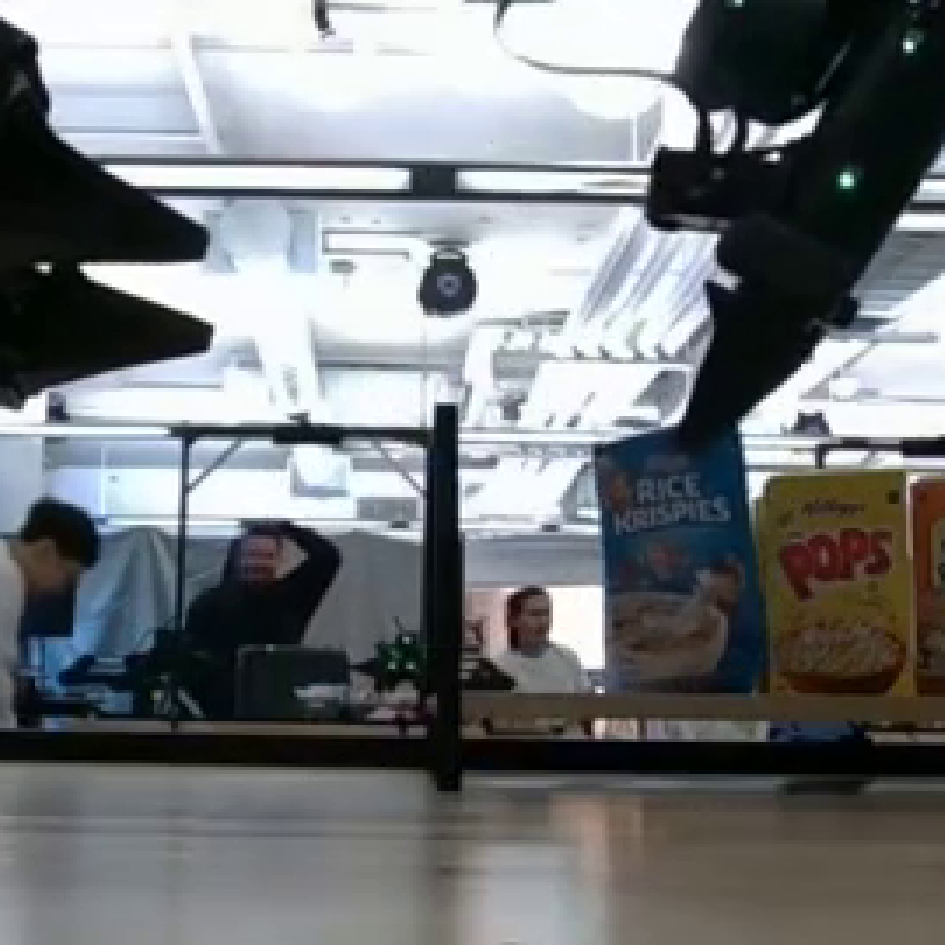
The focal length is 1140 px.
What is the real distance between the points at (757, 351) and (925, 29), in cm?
15.0
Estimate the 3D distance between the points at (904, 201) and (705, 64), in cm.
12.1
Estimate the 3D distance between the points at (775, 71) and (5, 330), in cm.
36.9
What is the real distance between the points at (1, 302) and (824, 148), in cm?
36.6
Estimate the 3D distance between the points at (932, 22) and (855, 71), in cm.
3.4
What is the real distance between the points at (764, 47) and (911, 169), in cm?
9.0
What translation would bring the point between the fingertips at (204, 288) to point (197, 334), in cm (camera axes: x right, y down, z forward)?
-0.7, 1.0, 2.7
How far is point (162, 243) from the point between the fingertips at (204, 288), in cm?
3.9
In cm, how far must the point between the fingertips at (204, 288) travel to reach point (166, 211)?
3.9
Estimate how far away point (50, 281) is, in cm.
44.7
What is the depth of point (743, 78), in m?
0.545
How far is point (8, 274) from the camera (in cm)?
43.7
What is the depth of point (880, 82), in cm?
50.3
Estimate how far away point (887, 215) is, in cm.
51.8
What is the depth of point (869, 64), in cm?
50.7
